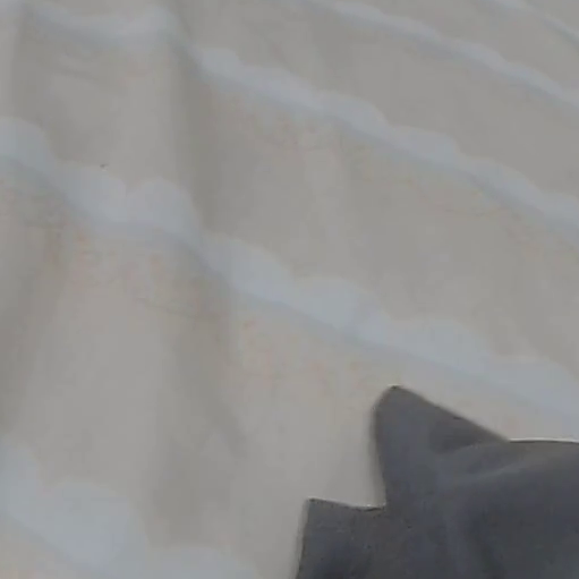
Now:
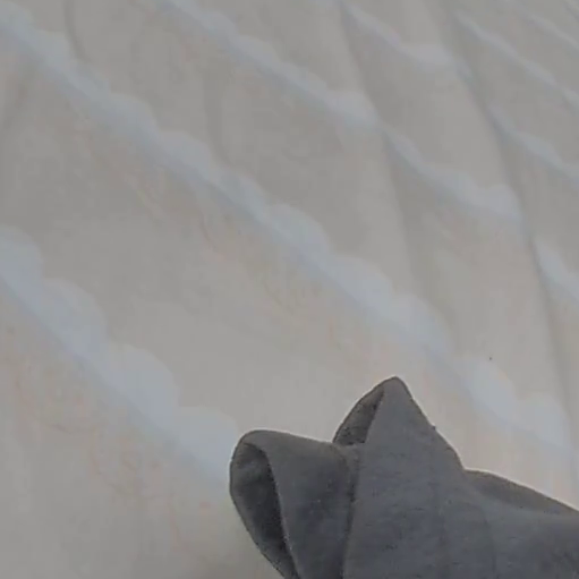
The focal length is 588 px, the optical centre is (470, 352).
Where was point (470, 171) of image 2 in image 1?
[128, 10]
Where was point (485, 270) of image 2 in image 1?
[121, 86]
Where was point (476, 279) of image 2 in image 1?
[106, 96]
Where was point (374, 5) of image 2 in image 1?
out of view
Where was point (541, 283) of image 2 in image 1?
[196, 83]
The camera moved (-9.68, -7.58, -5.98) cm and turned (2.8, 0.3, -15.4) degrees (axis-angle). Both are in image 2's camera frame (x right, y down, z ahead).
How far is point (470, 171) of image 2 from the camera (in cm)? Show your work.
In image 1: (128, 10)
Lens distortion: too large to triangulate
Depth ≈ 25.9 cm
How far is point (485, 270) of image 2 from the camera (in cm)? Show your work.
In image 1: (121, 86)
Lens distortion: too large to triangulate
Depth ≈ 23.3 cm
